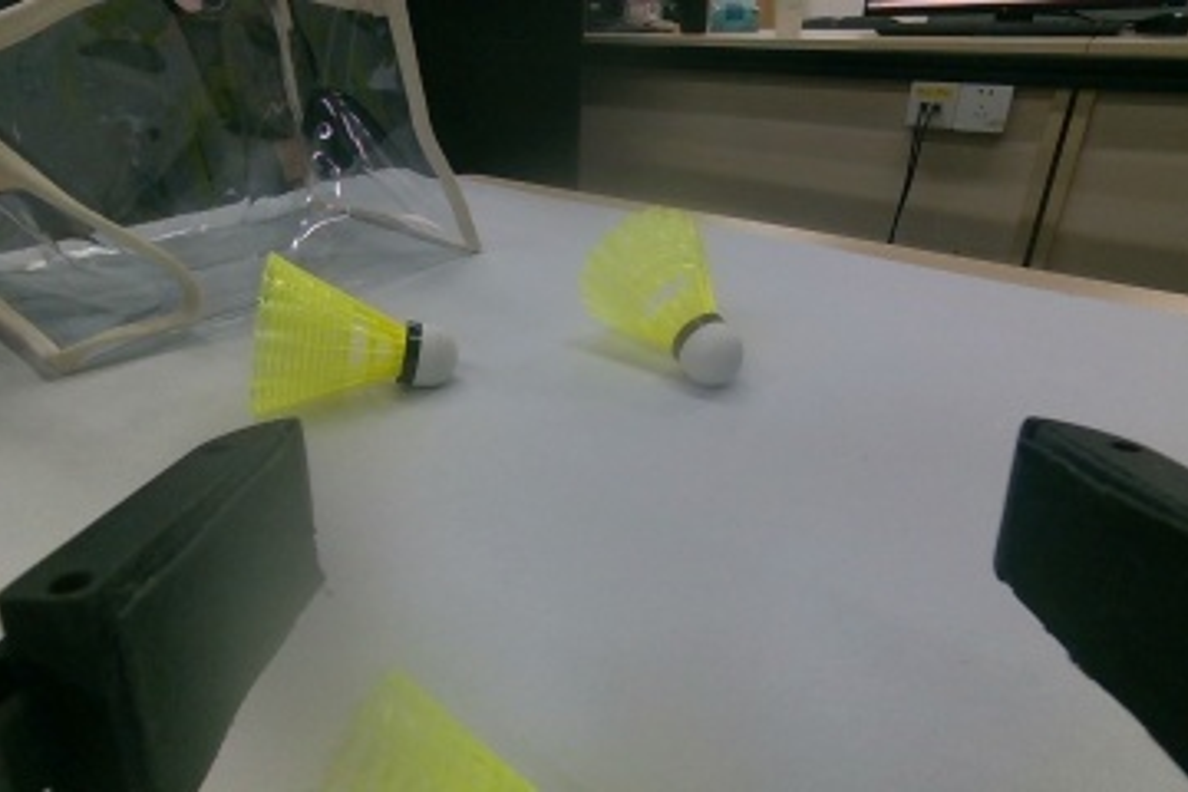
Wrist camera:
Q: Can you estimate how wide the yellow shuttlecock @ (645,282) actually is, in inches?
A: 1.9
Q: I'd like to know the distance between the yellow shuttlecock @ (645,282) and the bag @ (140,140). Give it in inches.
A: 11.1
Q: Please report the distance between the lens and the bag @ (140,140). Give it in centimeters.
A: 37.5
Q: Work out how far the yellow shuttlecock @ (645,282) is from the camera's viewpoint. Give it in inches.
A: 12.3
